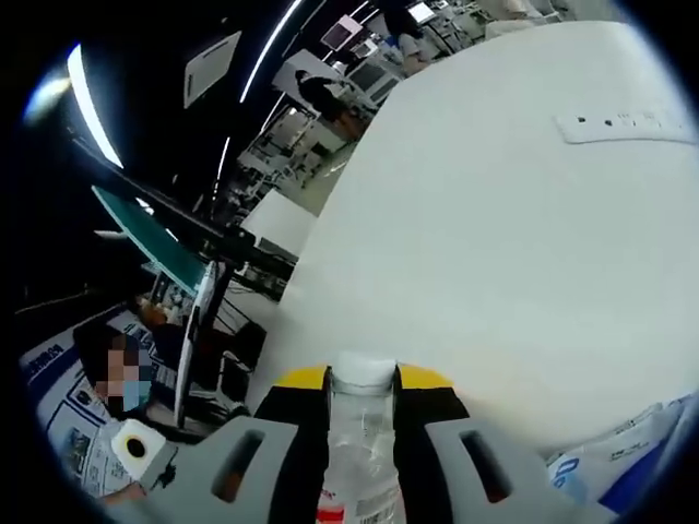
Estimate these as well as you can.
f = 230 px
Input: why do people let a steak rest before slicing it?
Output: resting helps the meat hold on to its juices when you cut it.
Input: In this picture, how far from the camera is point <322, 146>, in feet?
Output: 13.8 feet
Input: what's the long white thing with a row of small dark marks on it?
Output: looks like a power strip
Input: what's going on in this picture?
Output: a gripper is holding a clear plastic bottle with a white cap beside a big white table, in a busy room with people and equipment in the background.
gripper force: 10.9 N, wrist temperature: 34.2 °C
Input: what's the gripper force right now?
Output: 10.9 N
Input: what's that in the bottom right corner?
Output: a blue and white plastic packet
